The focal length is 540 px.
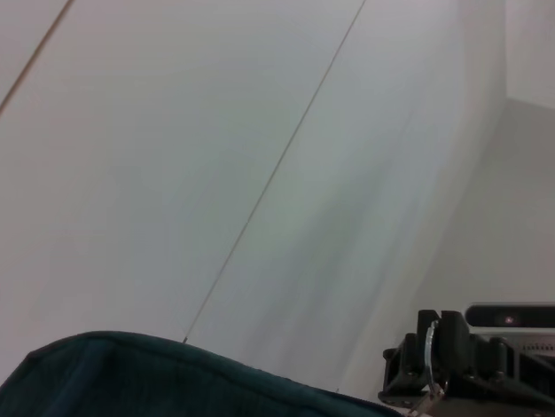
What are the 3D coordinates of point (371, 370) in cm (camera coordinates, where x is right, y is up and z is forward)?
(26.6, -45.7, 153.2)

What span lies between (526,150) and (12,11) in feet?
5.588

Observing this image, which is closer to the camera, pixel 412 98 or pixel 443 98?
pixel 412 98

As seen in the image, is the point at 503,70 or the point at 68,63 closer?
the point at 68,63

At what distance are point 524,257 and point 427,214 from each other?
42.9 centimetres

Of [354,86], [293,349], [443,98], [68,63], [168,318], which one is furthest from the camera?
[443,98]

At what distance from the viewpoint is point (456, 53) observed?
1.169 metres

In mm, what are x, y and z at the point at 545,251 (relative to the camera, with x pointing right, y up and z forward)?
(805, -130, 1650)

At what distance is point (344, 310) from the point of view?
1167 mm

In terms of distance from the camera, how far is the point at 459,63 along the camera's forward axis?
1.208 meters

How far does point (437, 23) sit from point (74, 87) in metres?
0.784

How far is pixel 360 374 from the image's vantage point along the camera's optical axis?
145.1cm

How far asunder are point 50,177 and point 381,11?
1.874ft

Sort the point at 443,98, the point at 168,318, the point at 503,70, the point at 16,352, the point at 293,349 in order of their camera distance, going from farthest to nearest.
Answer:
the point at 503,70
the point at 443,98
the point at 293,349
the point at 168,318
the point at 16,352

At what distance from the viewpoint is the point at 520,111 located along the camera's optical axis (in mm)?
1811

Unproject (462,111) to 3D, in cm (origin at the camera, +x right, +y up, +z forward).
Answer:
(45.8, 24.1, 135.7)

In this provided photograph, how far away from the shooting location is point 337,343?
3.959 feet

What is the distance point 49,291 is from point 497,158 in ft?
5.251

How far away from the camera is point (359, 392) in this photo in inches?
59.38

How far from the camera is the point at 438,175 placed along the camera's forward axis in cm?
138.7

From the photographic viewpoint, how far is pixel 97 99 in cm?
46.0

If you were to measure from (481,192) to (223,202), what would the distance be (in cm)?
131.0
